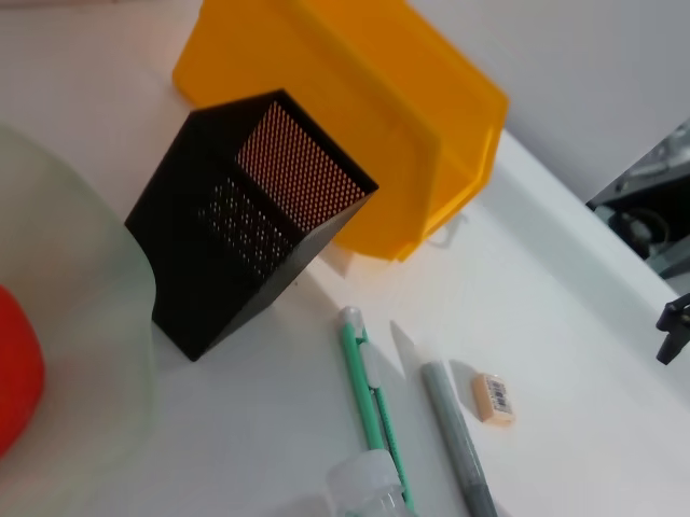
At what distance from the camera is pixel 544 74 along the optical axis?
781 millimetres

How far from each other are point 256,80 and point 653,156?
166.9 cm

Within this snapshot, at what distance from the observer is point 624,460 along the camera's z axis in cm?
49.7

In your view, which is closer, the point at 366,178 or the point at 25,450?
the point at 25,450

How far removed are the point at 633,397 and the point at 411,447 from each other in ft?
0.894

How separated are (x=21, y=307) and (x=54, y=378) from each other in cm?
3.6

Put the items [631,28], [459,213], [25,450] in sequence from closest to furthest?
[25,450] → [459,213] → [631,28]

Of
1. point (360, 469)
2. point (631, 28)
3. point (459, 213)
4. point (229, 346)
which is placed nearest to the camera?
point (360, 469)

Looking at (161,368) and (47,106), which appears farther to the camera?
(47,106)

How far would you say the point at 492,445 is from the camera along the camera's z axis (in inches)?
16.67

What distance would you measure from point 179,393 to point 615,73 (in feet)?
2.110

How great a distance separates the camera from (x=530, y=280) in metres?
0.588

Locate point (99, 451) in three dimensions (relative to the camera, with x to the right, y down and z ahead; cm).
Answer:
(-8.8, 7.0, 24.5)

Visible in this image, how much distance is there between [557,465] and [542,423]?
0.030 metres

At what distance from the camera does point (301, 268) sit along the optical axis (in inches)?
13.81

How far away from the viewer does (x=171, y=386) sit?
0.320 metres

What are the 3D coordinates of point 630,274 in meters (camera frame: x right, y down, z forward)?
(0.317, 0.014, 0.718)

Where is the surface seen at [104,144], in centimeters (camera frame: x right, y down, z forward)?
(-13.9, -7.0, 39.5)

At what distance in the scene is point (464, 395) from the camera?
1.435ft

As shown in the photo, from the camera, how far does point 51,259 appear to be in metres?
0.286

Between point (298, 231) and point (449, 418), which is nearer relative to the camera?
point (298, 231)

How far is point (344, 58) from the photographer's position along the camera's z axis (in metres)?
0.383

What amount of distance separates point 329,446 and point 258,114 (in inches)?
6.99
